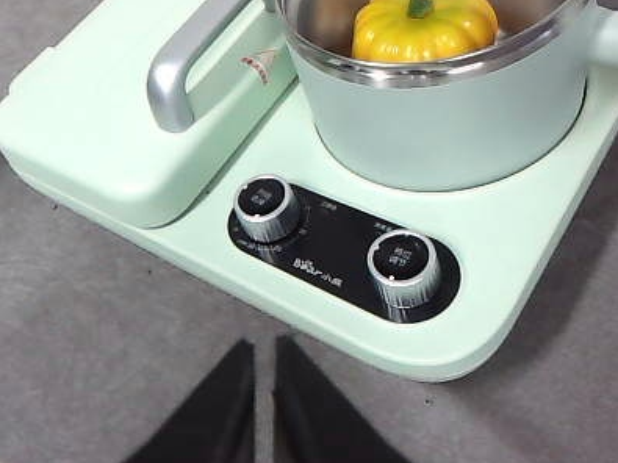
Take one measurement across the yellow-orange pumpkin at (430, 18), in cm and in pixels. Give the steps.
Physical size ≈ 7.5 cm
Opposite edges: (353, 23), (494, 14)
Size in the image = √((494 - 353)² + (23 - 14)²) = 141 px
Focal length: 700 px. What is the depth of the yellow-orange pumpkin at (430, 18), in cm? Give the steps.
Distance from the camera = focal length × physical size / size in the image = 700 × 7.5 / 141 = 37.2 cm
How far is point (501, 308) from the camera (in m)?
0.324
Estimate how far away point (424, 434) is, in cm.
35.4
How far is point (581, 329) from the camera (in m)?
0.365
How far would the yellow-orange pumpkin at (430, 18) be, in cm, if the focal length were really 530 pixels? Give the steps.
Distance from the camera = focal length × physical size / size in the image = 530 × 7.5 / 141 = 28.2 cm
